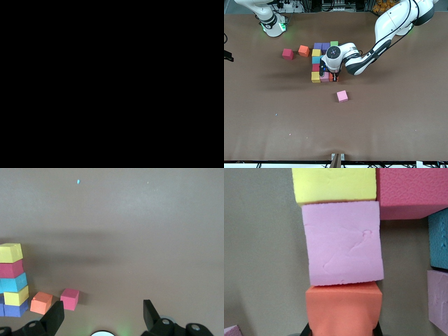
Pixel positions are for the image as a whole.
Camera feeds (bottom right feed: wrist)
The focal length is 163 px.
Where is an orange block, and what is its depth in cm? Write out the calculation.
Pixel: (343, 323)
Edge pixels: (309, 324), (376, 326)
Size in the image = sqrt((376 - 309)^2 + (326 - 324)^2) = 67 px
Actual size ≈ 5.5 cm
Distance = focal length * actual size / size in the image = 163 * 5.5 / 67 = 13.4 cm
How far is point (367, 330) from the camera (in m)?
0.133
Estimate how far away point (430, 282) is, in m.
0.193
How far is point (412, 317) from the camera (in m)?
0.203
